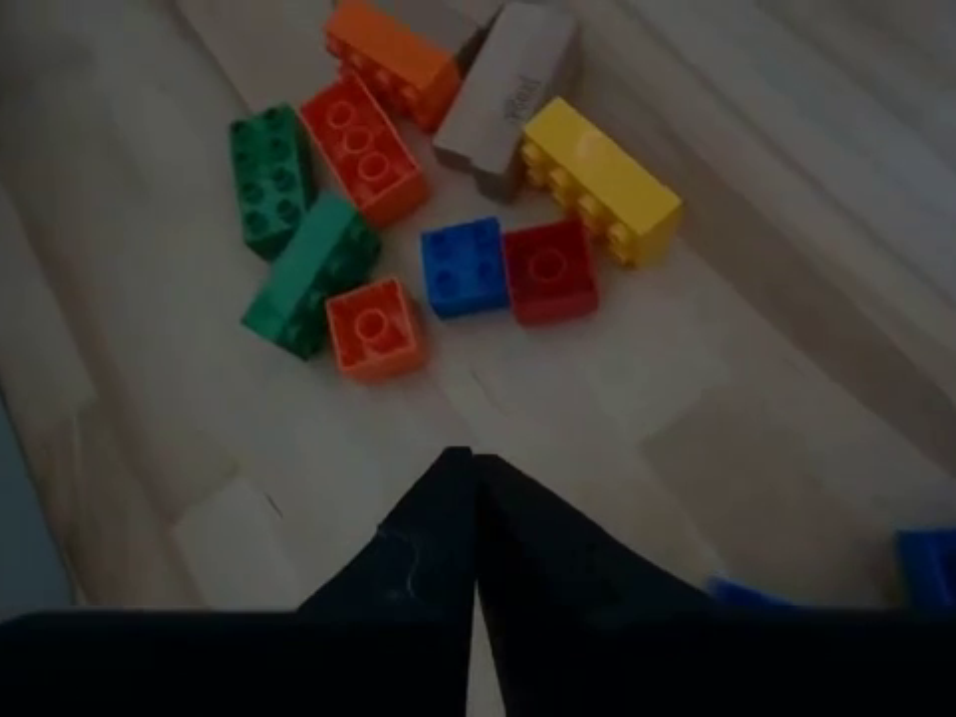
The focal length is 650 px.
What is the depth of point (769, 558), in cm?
22.1
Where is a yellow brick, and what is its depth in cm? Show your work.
Position in the image: (580, 166)
Edge pixels: (574, 213), (627, 153)
Apparent size = sqrt((627 - 574)**2 + (213 - 153)**2) = 80 px
True size ~ 2.8 cm
Depth = focal length * true size / apparent size = 650 * 2.8 / 80 = 22.7 cm
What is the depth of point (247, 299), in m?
0.301
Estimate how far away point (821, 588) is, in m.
0.214
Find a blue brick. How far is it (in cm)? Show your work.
Position in the image: (465, 279)
Edge pixels: (457, 225), (473, 312)
Apparent size = sqrt((473 - 457)**2 + (312 - 225)**2) = 88 px
True size ~ 3.5 cm
Depth = focal length * true size / apparent size = 650 * 3.5 / 88 = 25.9 cm
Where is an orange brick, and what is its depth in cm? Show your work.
Position in the image: (377, 329)
Edge pixels: (360, 287), (390, 378)
Apparent size = sqrt((390 - 360)**2 + (378 - 287)**2) = 96 px
True size ~ 3.9 cm
Depth = focal length * true size / apparent size = 650 * 3.9 / 96 = 26.4 cm
